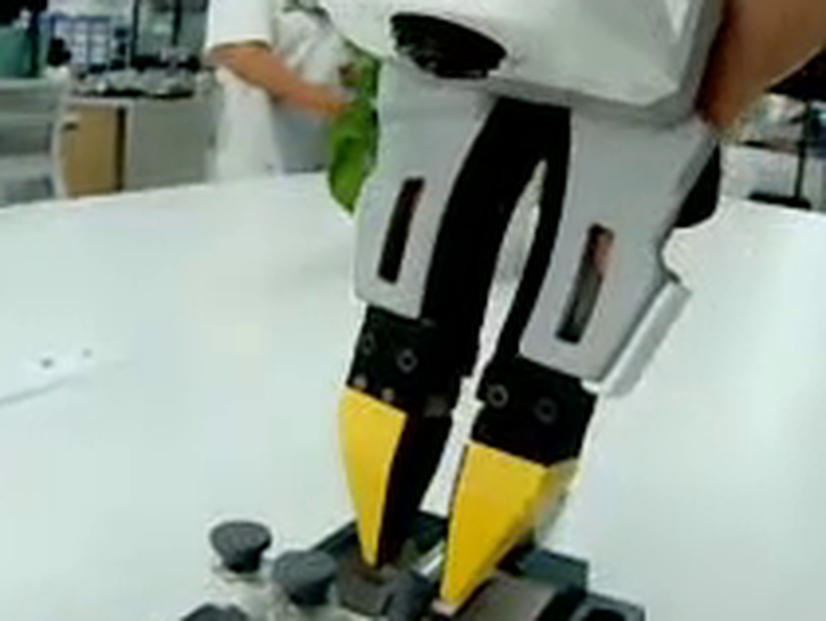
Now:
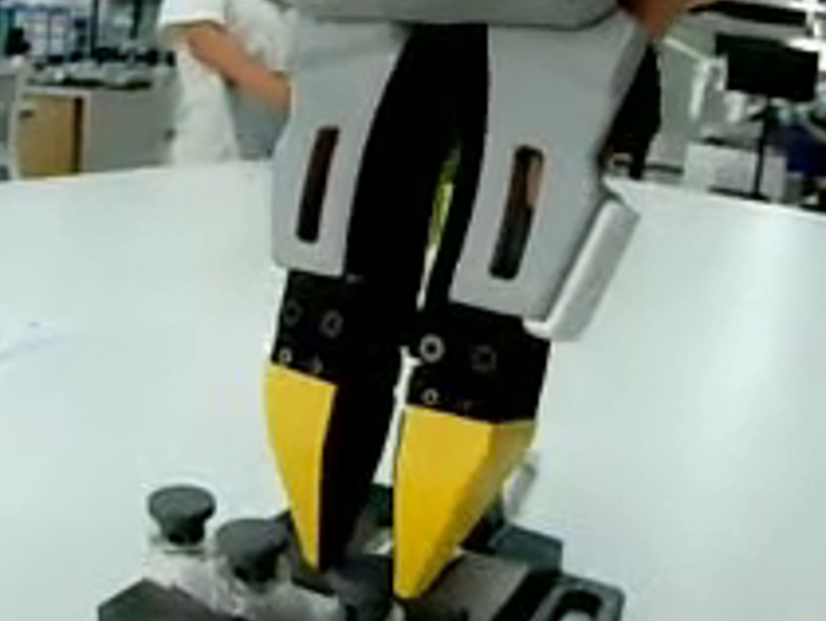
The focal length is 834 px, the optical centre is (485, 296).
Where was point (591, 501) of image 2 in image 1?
[618, 523]
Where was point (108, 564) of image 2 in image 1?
[173, 591]
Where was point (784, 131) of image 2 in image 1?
[825, 133]
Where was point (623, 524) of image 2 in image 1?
[649, 543]
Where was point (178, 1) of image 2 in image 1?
[226, 21]
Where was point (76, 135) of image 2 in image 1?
[119, 145]
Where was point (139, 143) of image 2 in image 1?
[183, 154]
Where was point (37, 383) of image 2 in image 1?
[95, 409]
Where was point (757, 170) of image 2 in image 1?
[798, 173]
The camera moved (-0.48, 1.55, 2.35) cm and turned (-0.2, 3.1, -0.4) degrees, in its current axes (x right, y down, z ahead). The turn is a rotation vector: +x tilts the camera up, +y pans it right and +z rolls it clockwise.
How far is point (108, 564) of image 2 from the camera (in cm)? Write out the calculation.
Match in image 1: (173, 591)
Lens distortion: too large to triangulate
Estimated depth ≈ 27.7 cm
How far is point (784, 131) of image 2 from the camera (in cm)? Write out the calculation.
Match in image 1: (825, 133)
Lens distortion: too large to triangulate
Estimated depth ≈ 461.3 cm
